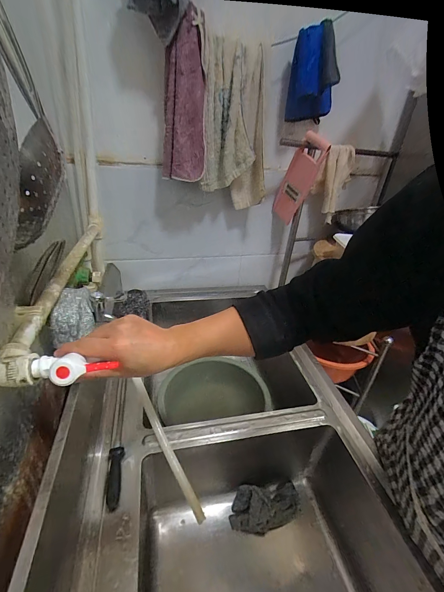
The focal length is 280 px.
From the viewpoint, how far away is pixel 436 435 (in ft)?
0.943

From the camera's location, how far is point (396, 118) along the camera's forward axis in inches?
36.89

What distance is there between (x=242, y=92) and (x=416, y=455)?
2.717ft

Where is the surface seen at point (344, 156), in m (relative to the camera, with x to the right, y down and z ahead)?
(0.395, -0.450, 0.894)

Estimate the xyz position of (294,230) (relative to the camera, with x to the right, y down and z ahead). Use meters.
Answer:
(0.261, -0.237, 0.999)

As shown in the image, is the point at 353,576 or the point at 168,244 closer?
the point at 353,576

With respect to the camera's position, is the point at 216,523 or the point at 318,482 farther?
the point at 318,482

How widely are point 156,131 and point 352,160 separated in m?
0.701

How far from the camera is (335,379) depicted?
1.141 metres

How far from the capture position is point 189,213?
0.916 meters

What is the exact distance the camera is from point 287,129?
82.0 centimetres

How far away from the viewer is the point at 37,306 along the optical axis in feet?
1.426

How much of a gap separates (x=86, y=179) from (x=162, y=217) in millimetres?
240

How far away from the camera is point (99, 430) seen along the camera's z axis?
550 millimetres

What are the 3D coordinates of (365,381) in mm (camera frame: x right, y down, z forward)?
(568, 337, 1094)

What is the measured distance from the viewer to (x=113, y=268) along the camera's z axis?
94.4 cm

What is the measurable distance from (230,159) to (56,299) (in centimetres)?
59.6

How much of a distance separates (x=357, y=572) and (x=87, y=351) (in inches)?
28.38

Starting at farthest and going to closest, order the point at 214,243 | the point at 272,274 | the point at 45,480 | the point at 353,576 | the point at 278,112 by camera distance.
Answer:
the point at 272,274 → the point at 214,243 → the point at 278,112 → the point at 353,576 → the point at 45,480

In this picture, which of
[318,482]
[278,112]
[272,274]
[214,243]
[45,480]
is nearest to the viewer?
[45,480]

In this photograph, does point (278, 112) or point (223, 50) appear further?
point (278, 112)

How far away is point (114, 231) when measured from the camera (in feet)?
2.866

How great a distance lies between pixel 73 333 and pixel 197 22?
2.268 feet
